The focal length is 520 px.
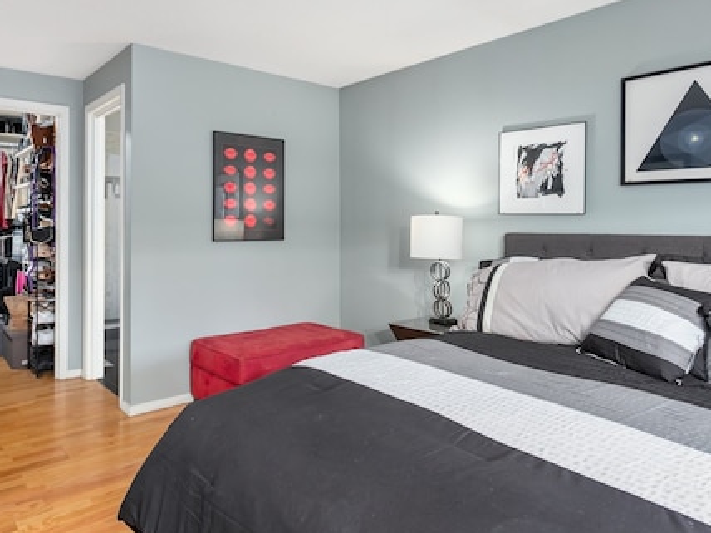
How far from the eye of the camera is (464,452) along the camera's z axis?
1.28m

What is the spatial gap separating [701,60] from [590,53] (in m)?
0.53

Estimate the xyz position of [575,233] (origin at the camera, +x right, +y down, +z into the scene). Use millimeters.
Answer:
(1205, -194, 2996)

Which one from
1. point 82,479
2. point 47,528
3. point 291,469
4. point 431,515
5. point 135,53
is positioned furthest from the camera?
point 135,53

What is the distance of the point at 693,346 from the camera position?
6.40 ft

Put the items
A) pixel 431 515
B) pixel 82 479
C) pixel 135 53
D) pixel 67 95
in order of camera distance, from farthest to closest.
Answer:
pixel 67 95, pixel 135 53, pixel 82 479, pixel 431 515

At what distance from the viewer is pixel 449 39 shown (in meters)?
3.24

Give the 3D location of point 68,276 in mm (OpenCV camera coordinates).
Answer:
(-2279, 78, 3927)

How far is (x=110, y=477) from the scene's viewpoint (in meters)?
2.54

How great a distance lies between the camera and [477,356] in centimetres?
215

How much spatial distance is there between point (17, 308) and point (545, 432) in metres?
4.95

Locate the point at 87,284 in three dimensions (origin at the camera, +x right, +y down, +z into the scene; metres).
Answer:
(-2.12, 0.14, 3.91)

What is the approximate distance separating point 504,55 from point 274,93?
5.58 feet

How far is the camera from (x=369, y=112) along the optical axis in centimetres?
413

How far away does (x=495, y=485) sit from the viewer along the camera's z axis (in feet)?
3.71

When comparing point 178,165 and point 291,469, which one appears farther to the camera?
point 178,165

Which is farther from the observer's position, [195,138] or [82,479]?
[195,138]

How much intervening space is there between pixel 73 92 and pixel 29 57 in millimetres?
604

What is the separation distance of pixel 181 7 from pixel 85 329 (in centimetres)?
265

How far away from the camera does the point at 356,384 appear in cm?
172

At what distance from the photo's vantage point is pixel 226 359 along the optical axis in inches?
122

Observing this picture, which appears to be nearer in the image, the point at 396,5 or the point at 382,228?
the point at 396,5

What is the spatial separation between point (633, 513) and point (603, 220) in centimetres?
214
